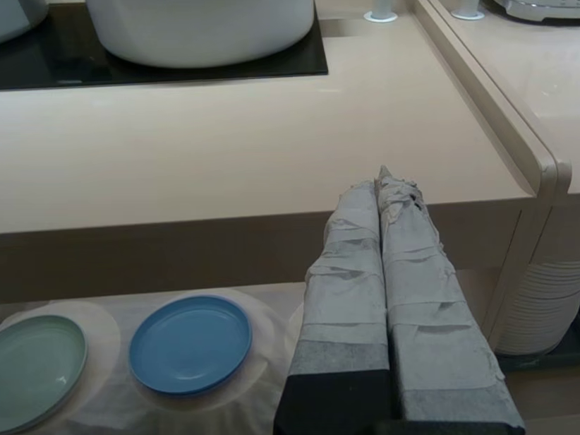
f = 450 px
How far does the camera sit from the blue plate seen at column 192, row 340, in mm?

Its depth is about 746 mm.

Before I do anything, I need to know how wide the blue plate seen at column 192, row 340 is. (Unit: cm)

19.0 cm

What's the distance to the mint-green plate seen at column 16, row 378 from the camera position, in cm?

That's 70.1 cm.

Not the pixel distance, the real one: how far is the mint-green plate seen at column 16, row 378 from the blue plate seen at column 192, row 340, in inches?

They're about 10.7 in apart.

